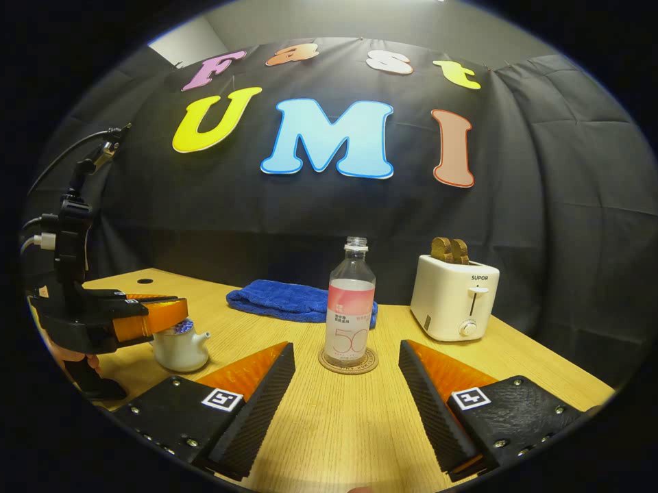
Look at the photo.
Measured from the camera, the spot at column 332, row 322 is 259 mm away.
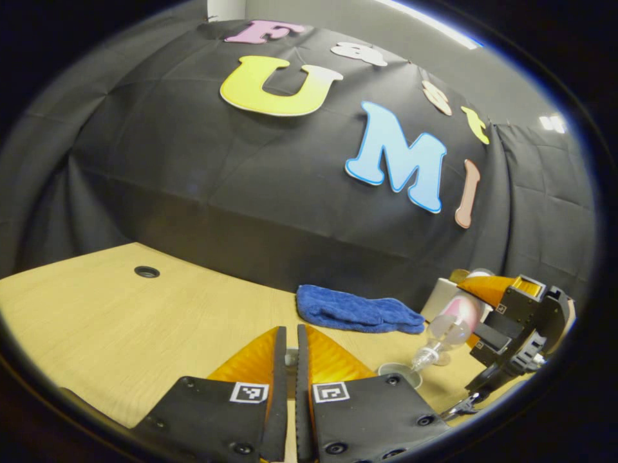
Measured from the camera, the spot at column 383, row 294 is 599 mm away.
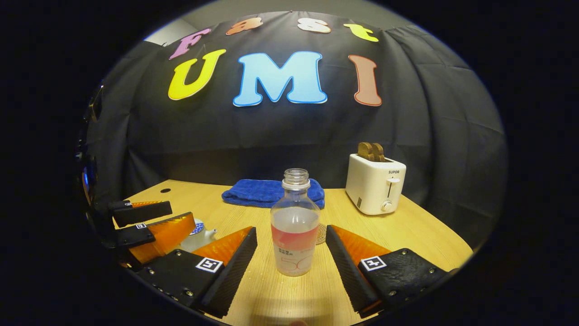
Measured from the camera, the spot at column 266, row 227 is 309 mm away.
